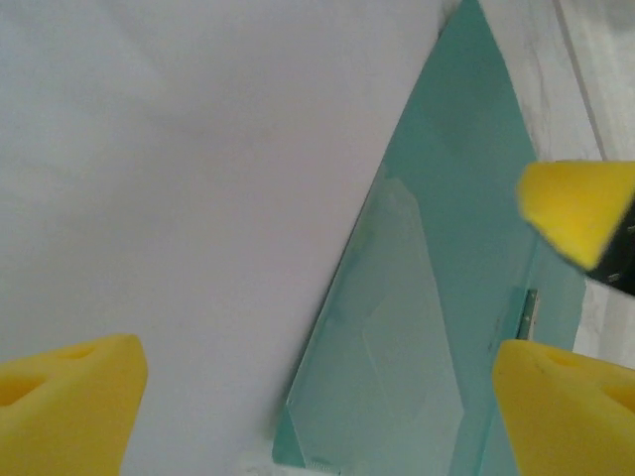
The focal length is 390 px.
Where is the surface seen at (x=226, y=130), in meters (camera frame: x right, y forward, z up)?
(-0.035, 0.152, 0.042)

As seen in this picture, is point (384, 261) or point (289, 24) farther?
point (384, 261)

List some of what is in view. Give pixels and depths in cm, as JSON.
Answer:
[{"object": "flat teal-green paper folder", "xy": [476, 178], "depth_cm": 30.1}, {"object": "thin white paper sheet", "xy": [179, 178], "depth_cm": 14.1}]

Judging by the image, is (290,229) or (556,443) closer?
(556,443)

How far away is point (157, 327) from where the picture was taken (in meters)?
0.14

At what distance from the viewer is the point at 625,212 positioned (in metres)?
0.19

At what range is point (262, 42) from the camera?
6.34 inches

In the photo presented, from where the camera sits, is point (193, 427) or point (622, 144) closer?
point (193, 427)

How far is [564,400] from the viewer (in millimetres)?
69

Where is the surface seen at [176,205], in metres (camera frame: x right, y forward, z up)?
(-0.051, 0.140, 0.011)

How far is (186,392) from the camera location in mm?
148

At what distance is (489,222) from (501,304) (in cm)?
8.2

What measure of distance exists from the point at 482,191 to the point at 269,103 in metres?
0.21

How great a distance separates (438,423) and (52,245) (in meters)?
0.27

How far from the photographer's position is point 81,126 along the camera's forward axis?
119 millimetres

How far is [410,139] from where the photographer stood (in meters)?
0.24

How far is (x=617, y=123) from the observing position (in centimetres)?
53.7

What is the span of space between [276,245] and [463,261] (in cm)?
17.8
